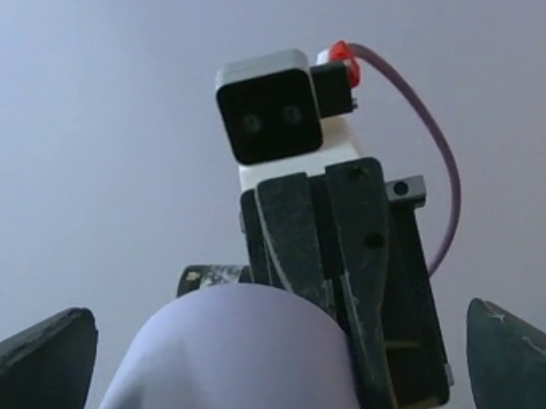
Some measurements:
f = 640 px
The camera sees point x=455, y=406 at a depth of 77.0 cm.
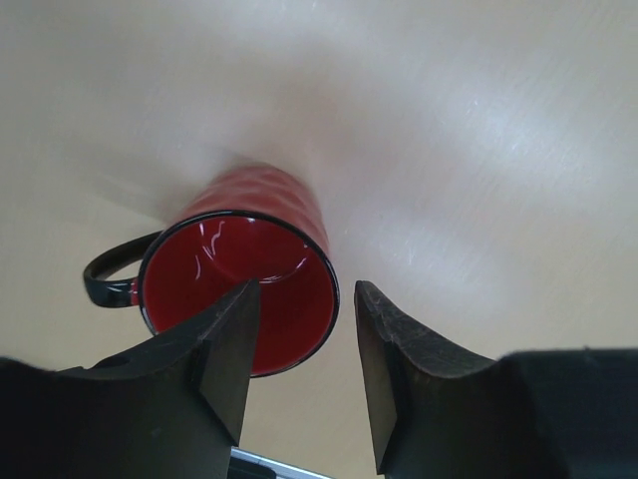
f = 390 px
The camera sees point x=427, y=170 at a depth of 23.3 cm.
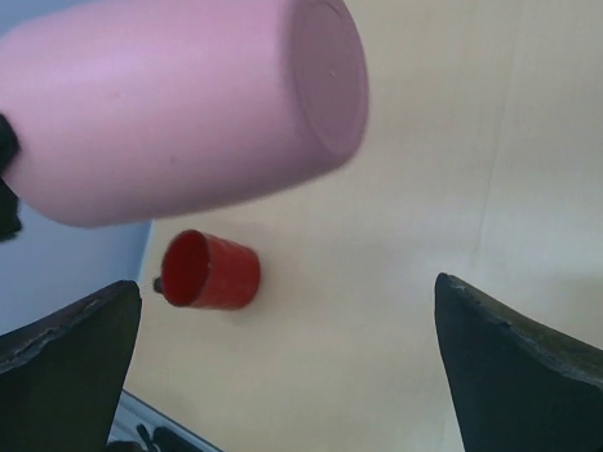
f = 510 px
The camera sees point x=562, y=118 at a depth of 42.6 cm.
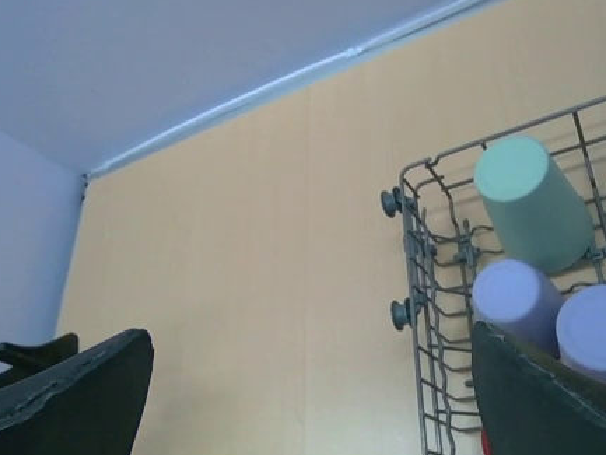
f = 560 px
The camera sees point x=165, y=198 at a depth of 91.5 cm.
